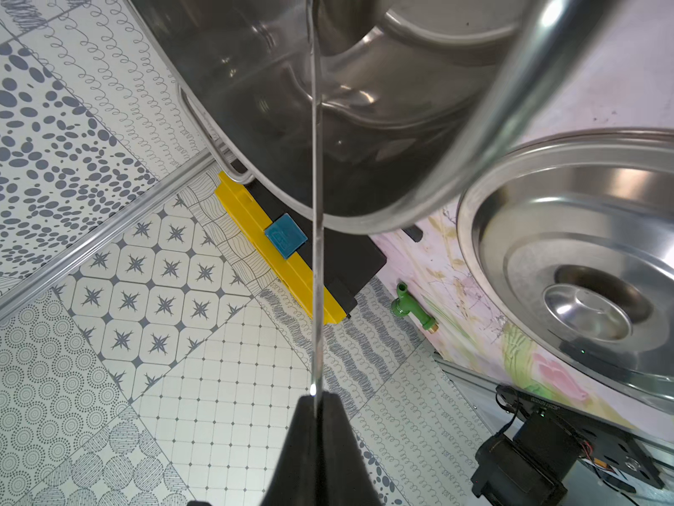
**Question:** Checking: how far is the point at (139, 77) from my camera right now?
A) 0.423 metres
B) 0.869 metres
**Answer:** A

**Question:** Depth of the point at (286, 44) from the viewer?
A) 0.109 metres
B) 0.211 metres
C) 0.057 metres
**Answer:** B

**Question:** Work out how far the point at (139, 77) is from the point at (92, 310).
A) 2.058 metres
B) 1.279 metres
C) 0.494 metres
D) 0.795 metres
**Answer:** C

**Question:** which of the point at (92, 310) and the point at (516, 175) does the camera see from farther away
A) the point at (92, 310)
B) the point at (516, 175)
**Answer:** A

**Question:** Which object has the greater depth, the point at (452, 365) or the point at (276, 229)?
A) the point at (276, 229)
B) the point at (452, 365)
**Answer:** B

